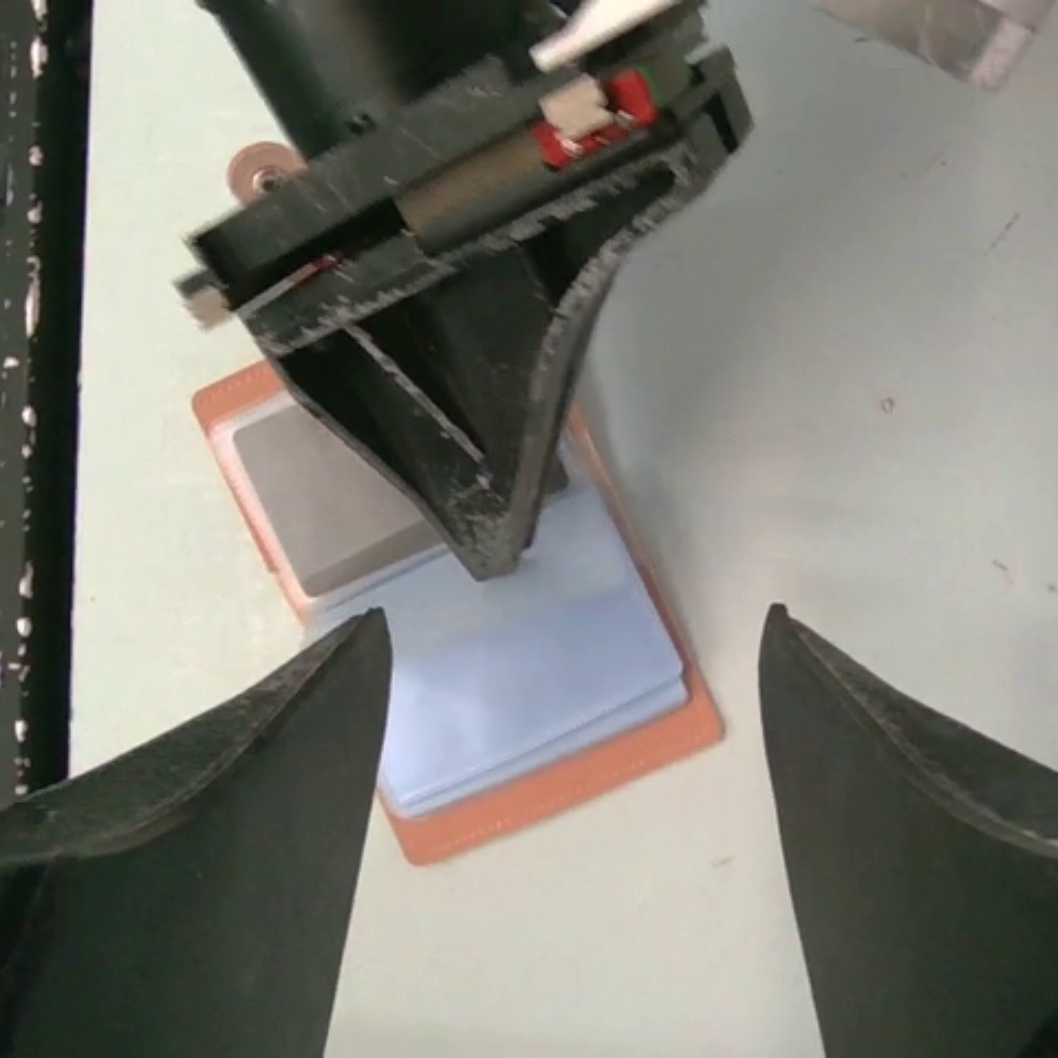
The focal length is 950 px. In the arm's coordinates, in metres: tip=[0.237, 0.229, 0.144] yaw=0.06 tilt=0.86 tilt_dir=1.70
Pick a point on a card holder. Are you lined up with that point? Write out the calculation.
Card holder: pixel (646, 726)
Spot straight below the gripper: (609, 574)
Offset right in the picture ≈ 0.010 m
Offset up in the picture ≈ -0.046 m
Picture right, in the arm's axes = (cos(yaw), sin(yaw)) = (cos(0.06), sin(0.06)) = (0.998, 0.060)
Picture up, in the arm's axes = (-sin(yaw), cos(yaw)) = (-0.060, 0.998)
Move = offset right × picture right + offset up × picture up = 0.010 × (0.998, 0.060) + (-0.046) × (-0.060, 0.998) = (0.013, -0.045) m
Target = tip + move = (0.237, 0.229) + (0.013, -0.045) = (0.250, 0.184) m
Length of the move = √(0.013² + (-0.045)²) = 0.047 m
Lined up (within 0.02 m)? 0.047 ≥ 0.02, so no
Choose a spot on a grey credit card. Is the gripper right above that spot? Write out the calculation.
Grey credit card: pixel (966, 42)
Spot straight below the gripper: (609, 574)
Offset right in the picture ≈ 0.057 m
Offset up in the picture ≈ 0.088 m
Picture right, in the arm's axes = (cos(yaw), sin(yaw)) = (cos(0.06), sin(0.06)) = (0.998, 0.060)
Picture up, in the arm's axes = (-sin(yaw), cos(yaw)) = (-0.060, 0.998)
Move = offset right × picture right + offset up × picture up = 0.057 × (0.998, 0.060) + 0.088 × (-0.060, 0.998) = (0.052, 0.091) m
Target = tip + move = (0.237, 0.229) + (0.052, 0.091) = (0.289, 0.320) m
Length of the move = √(0.052² + 0.091²) = 0.105 m
Lined up (within 0.02 m)? 0.105 ≥ 0.02, so no
